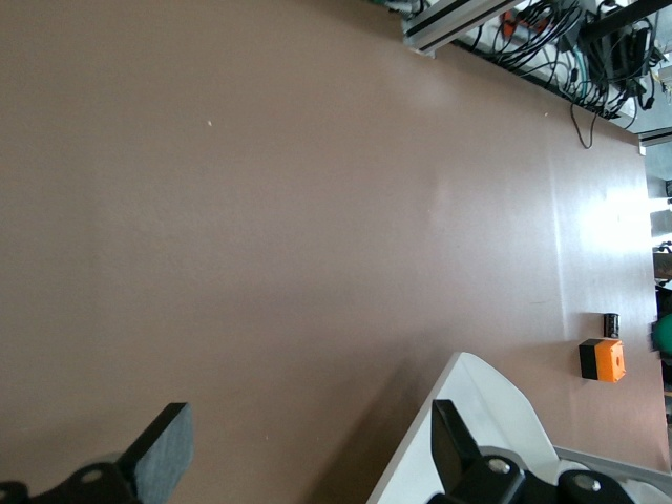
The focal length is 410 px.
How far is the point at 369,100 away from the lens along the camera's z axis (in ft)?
1.683

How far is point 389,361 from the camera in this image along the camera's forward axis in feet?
1.661

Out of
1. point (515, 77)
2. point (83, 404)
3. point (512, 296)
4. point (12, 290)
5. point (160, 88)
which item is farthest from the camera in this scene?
point (515, 77)

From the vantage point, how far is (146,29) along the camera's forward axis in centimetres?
34.3

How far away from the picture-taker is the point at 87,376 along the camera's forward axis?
300 millimetres

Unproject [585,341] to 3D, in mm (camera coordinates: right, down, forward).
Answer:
(558, 193, 915)

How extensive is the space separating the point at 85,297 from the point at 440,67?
56.7 centimetres

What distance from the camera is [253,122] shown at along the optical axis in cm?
40.4

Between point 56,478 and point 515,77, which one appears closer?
point 56,478

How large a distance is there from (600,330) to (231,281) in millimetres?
969

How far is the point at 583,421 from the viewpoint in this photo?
2.903ft

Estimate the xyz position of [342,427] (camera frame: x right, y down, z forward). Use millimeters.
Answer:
(4, 191, 452)

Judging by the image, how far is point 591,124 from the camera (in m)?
1.043

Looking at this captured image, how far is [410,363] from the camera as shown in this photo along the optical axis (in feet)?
1.741

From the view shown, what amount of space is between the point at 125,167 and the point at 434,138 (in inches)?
16.72

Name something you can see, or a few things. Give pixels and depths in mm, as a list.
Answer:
- orange cube (602,359): 871 mm

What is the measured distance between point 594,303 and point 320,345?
0.835 m

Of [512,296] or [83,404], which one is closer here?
[83,404]
